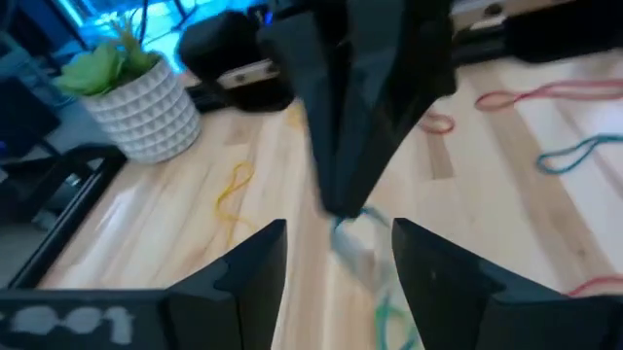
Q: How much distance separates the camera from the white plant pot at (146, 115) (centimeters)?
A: around 44.3 centimeters
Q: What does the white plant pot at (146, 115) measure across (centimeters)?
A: around 13.0 centimeters
